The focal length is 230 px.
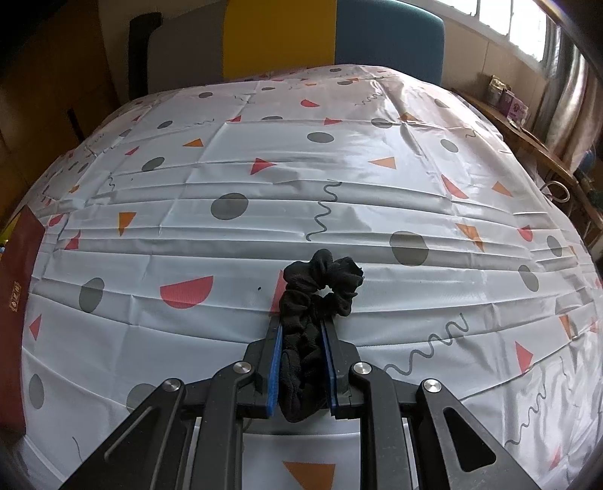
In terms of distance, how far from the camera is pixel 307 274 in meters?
0.118

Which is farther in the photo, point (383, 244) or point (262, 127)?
point (262, 127)

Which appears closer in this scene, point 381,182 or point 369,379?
point 369,379

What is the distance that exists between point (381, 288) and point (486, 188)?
0.209m

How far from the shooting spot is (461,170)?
0.210m

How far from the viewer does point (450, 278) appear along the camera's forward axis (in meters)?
0.138

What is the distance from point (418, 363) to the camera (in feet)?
0.356

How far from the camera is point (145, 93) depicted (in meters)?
0.623

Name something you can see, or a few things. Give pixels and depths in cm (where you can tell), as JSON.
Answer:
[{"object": "black scrunchie", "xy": [320, 290], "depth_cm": 12.7}, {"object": "dark red box", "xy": [19, 287]}, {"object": "patterned sheet", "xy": [264, 124], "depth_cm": 26.3}]

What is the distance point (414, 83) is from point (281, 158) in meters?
0.353

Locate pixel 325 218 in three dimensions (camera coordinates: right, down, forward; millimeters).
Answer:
(18, -32, 166)

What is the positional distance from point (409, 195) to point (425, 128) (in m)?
0.163

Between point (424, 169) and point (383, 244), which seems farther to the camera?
point (424, 169)

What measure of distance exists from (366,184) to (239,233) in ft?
0.377

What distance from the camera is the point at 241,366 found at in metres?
0.078

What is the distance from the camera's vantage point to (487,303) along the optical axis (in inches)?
4.95

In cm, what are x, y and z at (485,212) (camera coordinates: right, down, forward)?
(19.0, -5.2, 17.7)

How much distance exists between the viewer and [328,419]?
0.094 meters
